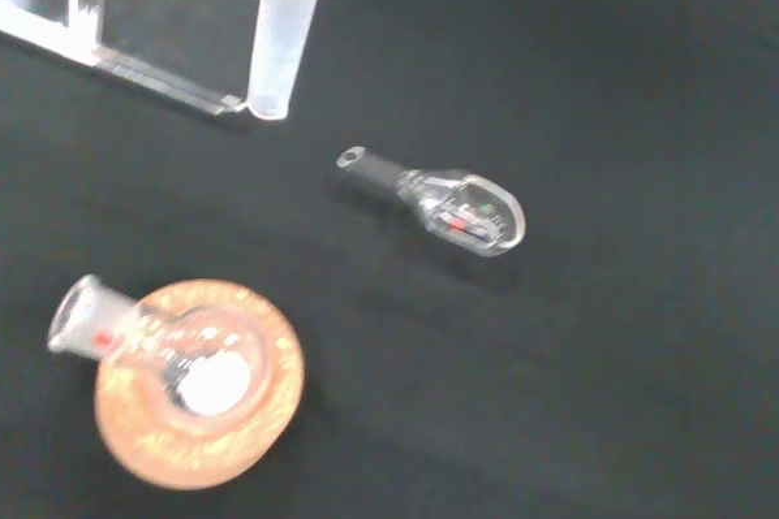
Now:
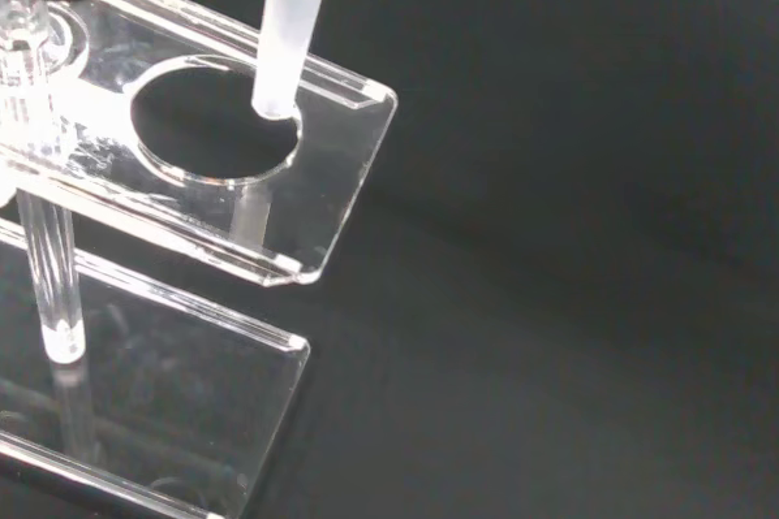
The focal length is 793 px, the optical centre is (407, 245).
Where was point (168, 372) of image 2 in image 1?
out of view
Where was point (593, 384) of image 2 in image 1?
[515, 45]
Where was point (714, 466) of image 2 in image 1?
[606, 107]
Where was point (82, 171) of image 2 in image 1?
out of view
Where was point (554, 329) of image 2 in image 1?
[483, 5]
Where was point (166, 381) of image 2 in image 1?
[172, 5]
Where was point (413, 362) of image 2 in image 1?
[373, 16]
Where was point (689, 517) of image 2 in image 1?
[587, 137]
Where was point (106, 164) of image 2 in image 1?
out of view
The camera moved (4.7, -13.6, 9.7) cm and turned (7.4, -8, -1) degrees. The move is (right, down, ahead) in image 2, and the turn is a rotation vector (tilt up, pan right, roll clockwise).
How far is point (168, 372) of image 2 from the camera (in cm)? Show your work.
In image 1: out of view, so can't triangulate
Depth: about 36.4 cm
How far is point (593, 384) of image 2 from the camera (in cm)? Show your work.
In image 1: (515, 45)
Lens distortion: small
Corrected for the turn = (515, 45) rotated by (-7.4, 8, 1) degrees = (629, 150)
Parallax in y = 150 - 384 = -234 px
Pixels from centre = 150 - 245 = -95 px
Depth = (focal length * move down - pixels from centre * move ahead) / parallax = (793 * (-13.6) - (-95) * 9.7) / (-234) = (-10784.8 - (-921.5)) / (-234) = -9863.3 / (-234) = 42.2 cm
